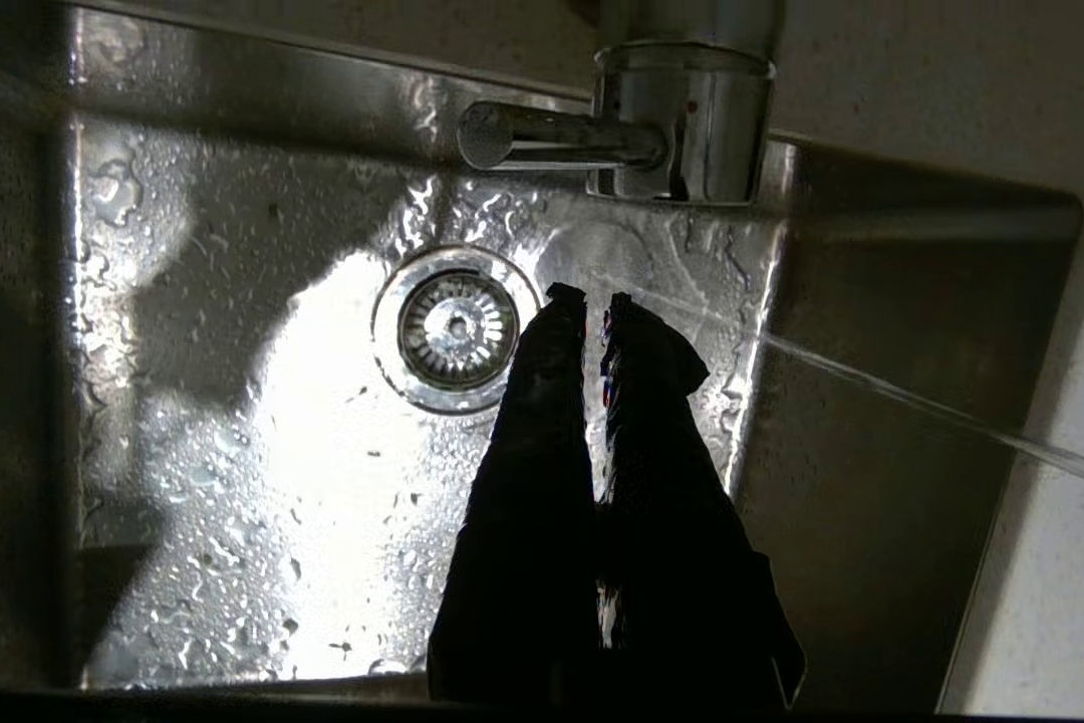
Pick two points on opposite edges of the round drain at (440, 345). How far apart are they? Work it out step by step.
Actual size ≈ 11.9 cm
Edges: (416, 405), (479, 249)
Apparent size = √((479 − 416)² + (405 − 249)²) = 168 px
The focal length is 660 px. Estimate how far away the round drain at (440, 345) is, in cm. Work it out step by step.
Distance = focal length × actual size ÷ apparent size = 660 × 11.9 ÷ 168 = 46.8 cm
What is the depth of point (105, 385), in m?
0.415
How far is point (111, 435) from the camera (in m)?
0.424
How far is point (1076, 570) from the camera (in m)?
0.367
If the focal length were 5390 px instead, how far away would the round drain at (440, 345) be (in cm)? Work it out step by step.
Distance = focal length × actual size ÷ apparent size = 5390 × 11.9 ÷ 168 = 381.8 cm
